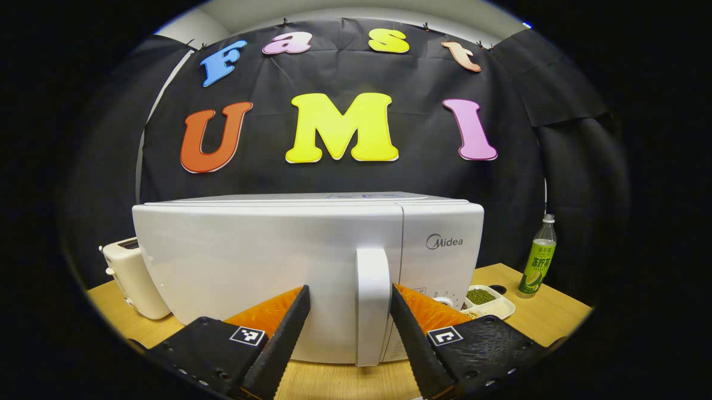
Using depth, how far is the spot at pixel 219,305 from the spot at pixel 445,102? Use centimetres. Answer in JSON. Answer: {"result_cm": 82.3}
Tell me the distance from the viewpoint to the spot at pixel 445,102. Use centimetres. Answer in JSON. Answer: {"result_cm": 55.9}
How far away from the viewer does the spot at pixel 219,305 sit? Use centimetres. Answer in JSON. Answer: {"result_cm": 13.4}
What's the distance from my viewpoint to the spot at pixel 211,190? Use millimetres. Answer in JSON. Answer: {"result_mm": 513}
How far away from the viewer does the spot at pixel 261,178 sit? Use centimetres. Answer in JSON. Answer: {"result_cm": 54.1}
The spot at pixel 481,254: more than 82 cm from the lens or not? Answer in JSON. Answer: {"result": false}
